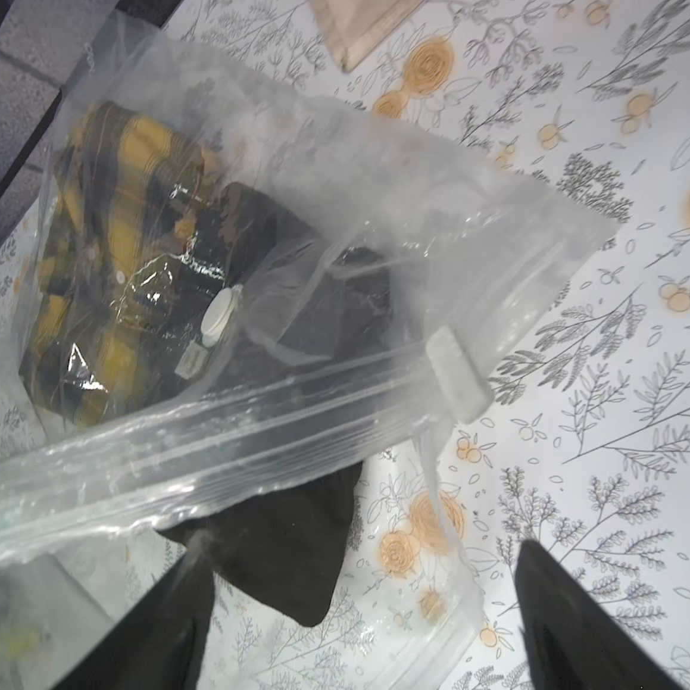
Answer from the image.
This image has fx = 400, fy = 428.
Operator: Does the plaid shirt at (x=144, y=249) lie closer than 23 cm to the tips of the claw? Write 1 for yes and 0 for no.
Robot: 0
